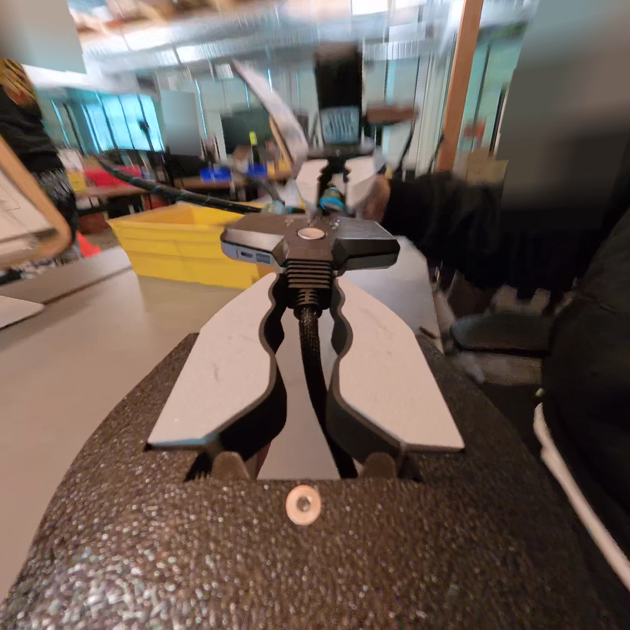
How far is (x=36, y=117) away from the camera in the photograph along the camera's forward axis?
108.9 cm

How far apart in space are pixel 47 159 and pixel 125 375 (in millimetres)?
1430

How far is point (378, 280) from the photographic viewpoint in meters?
0.523

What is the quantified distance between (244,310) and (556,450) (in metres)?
0.320

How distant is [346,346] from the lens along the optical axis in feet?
0.291

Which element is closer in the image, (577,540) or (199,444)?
(199,444)

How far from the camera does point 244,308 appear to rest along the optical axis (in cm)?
10.4

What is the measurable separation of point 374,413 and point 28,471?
272 millimetres

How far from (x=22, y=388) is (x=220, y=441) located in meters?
0.347

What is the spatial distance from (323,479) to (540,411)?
265mm

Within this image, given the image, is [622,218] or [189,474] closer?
[189,474]

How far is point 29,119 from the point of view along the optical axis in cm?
106.2

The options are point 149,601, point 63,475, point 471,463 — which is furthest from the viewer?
point 63,475

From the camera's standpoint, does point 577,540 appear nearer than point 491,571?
No

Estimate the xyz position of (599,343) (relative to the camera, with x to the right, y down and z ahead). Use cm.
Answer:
(22.8, 2.2, 24.2)

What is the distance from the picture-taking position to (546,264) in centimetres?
38.0

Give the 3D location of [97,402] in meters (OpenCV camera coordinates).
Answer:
(-0.201, 0.081, 0.263)

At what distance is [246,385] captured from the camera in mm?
75

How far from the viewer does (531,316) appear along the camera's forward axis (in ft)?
1.478

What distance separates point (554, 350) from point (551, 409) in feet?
0.196

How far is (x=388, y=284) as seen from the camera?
1.664ft

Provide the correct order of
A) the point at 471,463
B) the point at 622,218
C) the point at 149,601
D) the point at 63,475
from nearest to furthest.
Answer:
1. the point at 149,601
2. the point at 471,463
3. the point at 63,475
4. the point at 622,218

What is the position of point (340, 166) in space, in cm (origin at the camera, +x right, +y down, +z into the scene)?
(2.6, -15.7, 30.2)
